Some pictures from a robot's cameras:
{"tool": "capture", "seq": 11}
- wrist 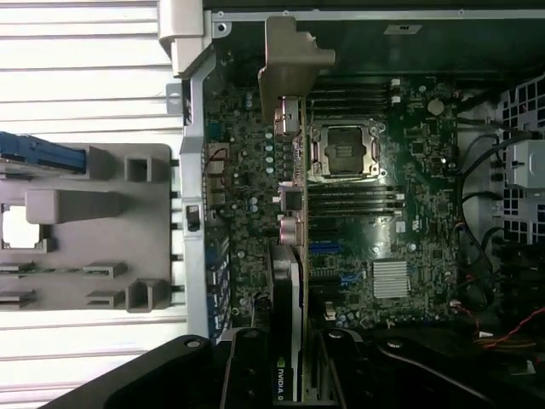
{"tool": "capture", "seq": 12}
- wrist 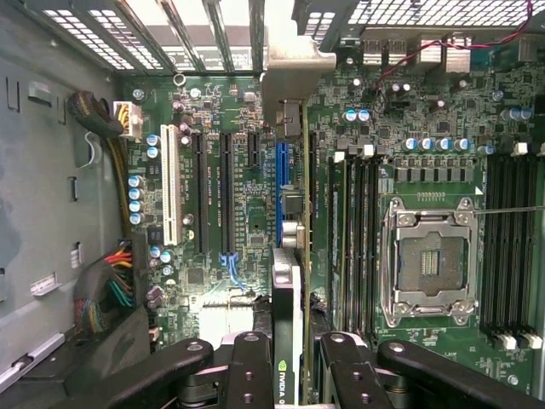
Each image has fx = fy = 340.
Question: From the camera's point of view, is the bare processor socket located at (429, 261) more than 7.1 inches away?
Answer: yes

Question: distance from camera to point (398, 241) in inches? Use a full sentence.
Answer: The distance from the camera to point (398, 241) is 10.1 inches.

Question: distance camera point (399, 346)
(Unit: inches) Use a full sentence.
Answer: The camera sees point (399, 346) at a depth of 4.0 inches.

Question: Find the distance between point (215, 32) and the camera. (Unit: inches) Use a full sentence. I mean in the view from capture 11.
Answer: The distance from the camera to point (215, 32) is 10.1 inches.

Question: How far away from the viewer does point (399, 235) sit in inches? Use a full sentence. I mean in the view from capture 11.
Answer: The camera is separated from point (399, 235) by 16.3 inches.

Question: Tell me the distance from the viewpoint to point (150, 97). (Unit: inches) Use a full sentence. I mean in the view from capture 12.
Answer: The picture puts point (150, 97) at a depth of 9.7 inches.

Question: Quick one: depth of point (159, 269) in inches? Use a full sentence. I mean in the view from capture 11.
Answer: Relative to the camera, point (159, 269) sits at a depth of 16.6 inches.

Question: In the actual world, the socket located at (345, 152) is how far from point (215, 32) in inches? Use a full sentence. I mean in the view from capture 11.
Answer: Taking depth into account, the socket located at (345, 152) and point (215, 32) are 8.3 inches apart.

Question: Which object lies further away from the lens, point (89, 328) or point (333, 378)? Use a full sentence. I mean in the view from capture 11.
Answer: Checking point (89, 328) against point (333, 378), the farther from the camera turns out to be point (89, 328).

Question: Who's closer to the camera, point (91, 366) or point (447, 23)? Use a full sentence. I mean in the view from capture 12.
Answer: Of point (91, 366) and point (447, 23), the one in front from the camera's view is point (91, 366).

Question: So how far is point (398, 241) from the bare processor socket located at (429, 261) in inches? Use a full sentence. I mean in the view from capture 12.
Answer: The direct distance between point (398, 241) and the bare processor socket located at (429, 261) works out to 1.2 inches.

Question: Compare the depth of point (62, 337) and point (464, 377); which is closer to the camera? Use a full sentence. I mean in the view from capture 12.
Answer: Looking at point (62, 337) and point (464, 377), the camera sits closer to point (464, 377).

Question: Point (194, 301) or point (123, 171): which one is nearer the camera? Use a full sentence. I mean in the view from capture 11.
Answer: Depth-wise, of point (194, 301) and point (123, 171), the nearer is point (194, 301).

